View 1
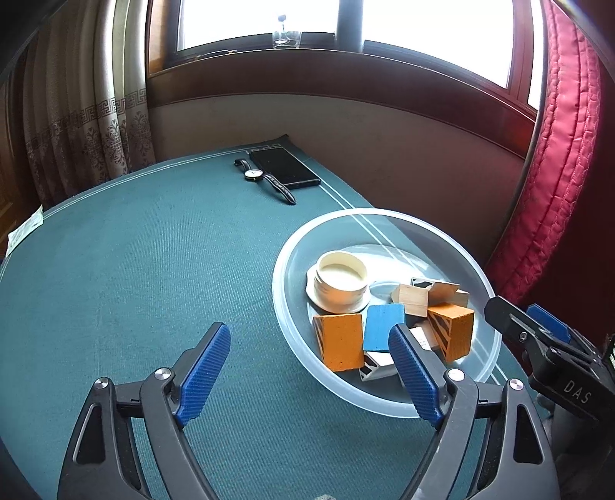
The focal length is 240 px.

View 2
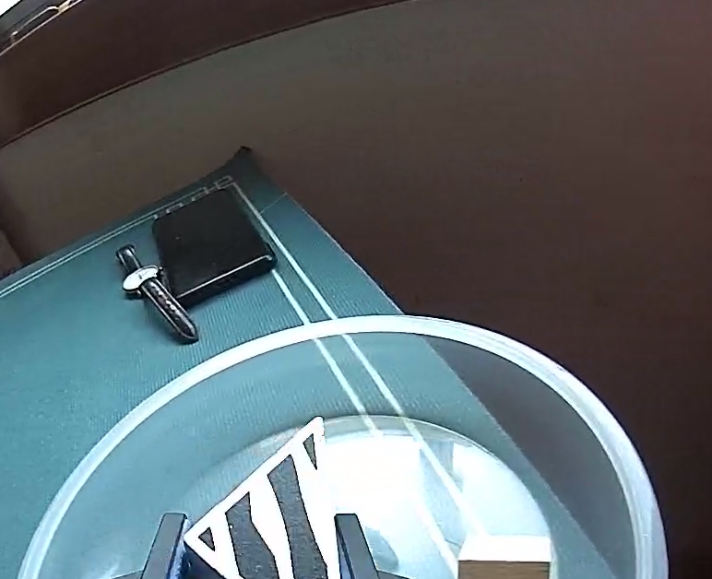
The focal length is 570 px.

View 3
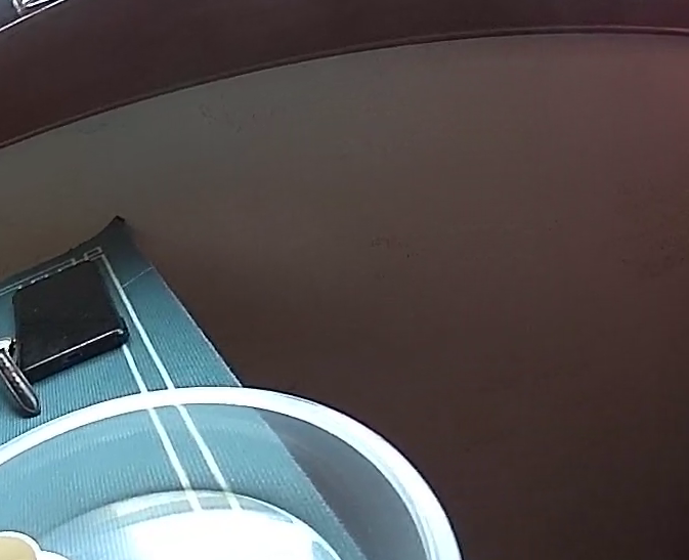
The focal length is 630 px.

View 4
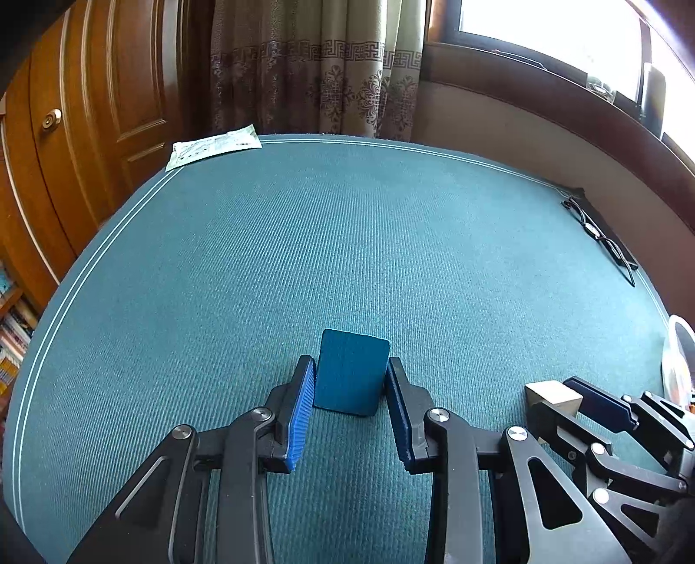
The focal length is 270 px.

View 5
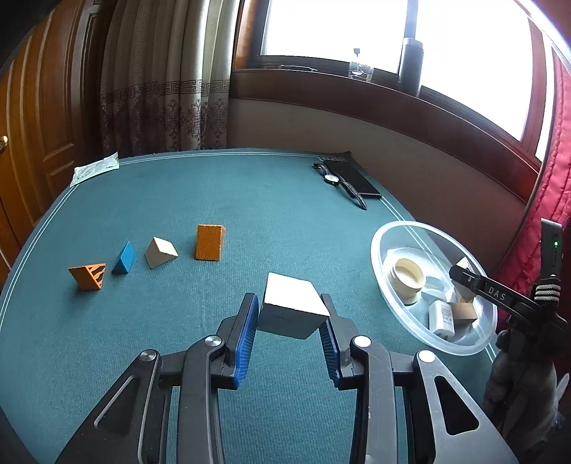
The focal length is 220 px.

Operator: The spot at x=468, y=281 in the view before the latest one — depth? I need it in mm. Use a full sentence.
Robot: Seen from the camera, the spot at x=468, y=281 in the view before the latest one lies at a depth of 177 millimetres.
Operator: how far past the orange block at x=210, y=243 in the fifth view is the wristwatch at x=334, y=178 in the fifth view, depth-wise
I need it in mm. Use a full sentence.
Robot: The depth offset of the wristwatch at x=334, y=178 in the fifth view relative to the orange block at x=210, y=243 in the fifth view is 196 millimetres.
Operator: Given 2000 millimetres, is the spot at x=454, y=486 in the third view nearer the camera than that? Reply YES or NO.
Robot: YES
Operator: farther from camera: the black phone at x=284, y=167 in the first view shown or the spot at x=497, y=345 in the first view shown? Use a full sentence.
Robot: Of the black phone at x=284, y=167 in the first view shown and the spot at x=497, y=345 in the first view shown, the one farther from the camera is the black phone at x=284, y=167 in the first view shown.
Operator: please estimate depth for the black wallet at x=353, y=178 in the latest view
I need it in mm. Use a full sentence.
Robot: The distance between the lens and the black wallet at x=353, y=178 in the latest view is 456 millimetres.
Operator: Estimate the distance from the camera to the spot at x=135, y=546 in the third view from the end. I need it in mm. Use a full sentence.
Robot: The distance between the camera and the spot at x=135, y=546 in the third view from the end comes out to 222 millimetres.
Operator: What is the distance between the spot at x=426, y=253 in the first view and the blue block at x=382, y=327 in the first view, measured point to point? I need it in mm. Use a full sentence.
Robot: Between the spot at x=426, y=253 in the first view and the blue block at x=382, y=327 in the first view, the distance is 156 millimetres.
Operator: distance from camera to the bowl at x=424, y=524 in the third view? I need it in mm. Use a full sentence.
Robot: The bowl at x=424, y=524 in the third view appears at a camera distance of 175 millimetres.
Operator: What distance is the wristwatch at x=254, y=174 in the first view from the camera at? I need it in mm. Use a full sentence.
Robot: The depth of the wristwatch at x=254, y=174 in the first view is 361 millimetres.
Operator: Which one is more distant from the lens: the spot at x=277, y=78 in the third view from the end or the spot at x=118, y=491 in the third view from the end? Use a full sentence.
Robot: Seen from the camera, of the spot at x=277, y=78 in the third view from the end and the spot at x=118, y=491 in the third view from the end the further one is the spot at x=277, y=78 in the third view from the end.
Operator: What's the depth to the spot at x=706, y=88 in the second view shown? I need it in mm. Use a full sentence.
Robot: From where the picture was taken, the spot at x=706, y=88 in the second view shown is about 376 millimetres away.
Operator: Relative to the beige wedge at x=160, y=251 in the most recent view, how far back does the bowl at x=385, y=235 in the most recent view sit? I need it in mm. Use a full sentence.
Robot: Behind the beige wedge at x=160, y=251 in the most recent view, at a greater camera distance, sits the bowl at x=385, y=235 in the most recent view, by 62 millimetres.
